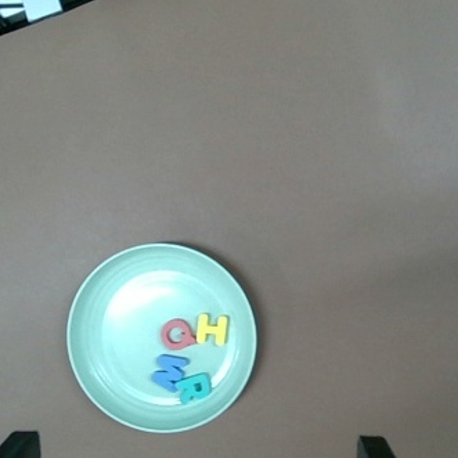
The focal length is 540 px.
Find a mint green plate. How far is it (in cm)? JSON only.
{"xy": [151, 285], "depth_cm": 58.1}
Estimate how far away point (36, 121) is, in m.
0.585
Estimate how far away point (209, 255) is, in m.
0.579
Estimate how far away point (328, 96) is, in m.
0.564
